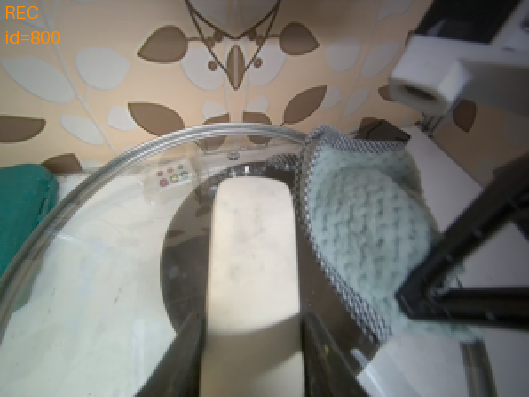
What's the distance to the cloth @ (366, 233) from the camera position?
0.128 m.
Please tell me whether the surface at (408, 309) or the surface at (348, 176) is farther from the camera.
The surface at (348, 176).
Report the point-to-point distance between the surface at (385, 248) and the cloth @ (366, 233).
0.011 m.
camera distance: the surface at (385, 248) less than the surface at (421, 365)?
Yes.
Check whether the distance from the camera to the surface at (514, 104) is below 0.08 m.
No.
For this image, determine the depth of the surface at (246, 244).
0.101 m.
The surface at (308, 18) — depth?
0.406 m.
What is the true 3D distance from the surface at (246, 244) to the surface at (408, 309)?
0.091 m.
